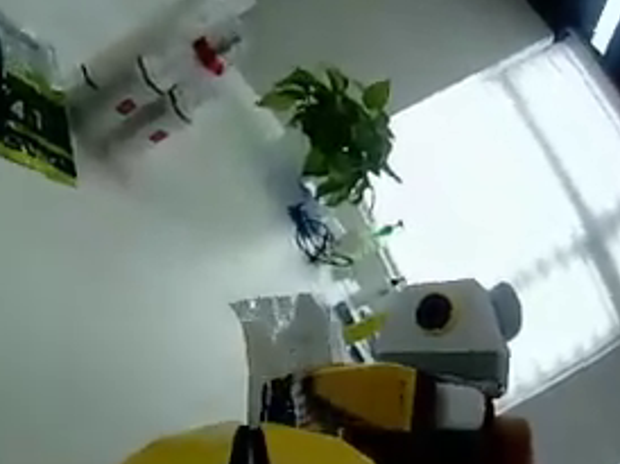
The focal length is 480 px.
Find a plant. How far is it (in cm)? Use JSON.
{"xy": [340, 114], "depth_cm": 116.0}
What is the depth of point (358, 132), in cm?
114.6
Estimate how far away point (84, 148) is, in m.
0.39
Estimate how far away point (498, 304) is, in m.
0.26
